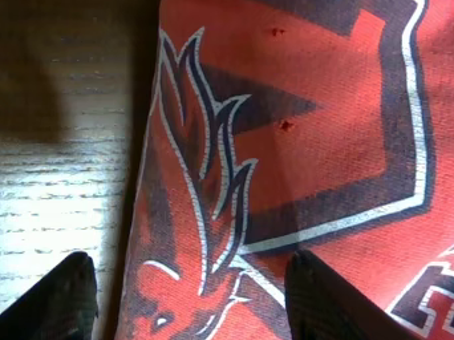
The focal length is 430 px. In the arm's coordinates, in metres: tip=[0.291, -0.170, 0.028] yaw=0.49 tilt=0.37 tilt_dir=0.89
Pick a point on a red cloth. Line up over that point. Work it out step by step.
Red cloth: pixel (381, 118)
Where the gripper would land: (172, 245)
Error right in the picture: about 0.046 m
Error up in the picture: about 0.032 m
Picture right, in the arm's axes = (cos(yaw), sin(yaw)) = (cos(0.49), sin(0.49)) = (0.882, 0.471)
Picture up, in the arm's axes = (-sin(yaw), cos(yaw)) = (-0.471, 0.882)
Move = error right * picture right + error up * picture up = 0.046 * (0.882, 0.471) + 0.032 * (-0.471, 0.882) = (0.025, 0.050) m
New position = tip + move = (0.291, -0.170) + (0.025, 0.050) = (0.316, -0.120) m
Distance to move = sqrt(0.025^2 + 0.050^2) = 0.056 m
Lined up already (within 0.02 m)? 0.056 >= 0.02, so no
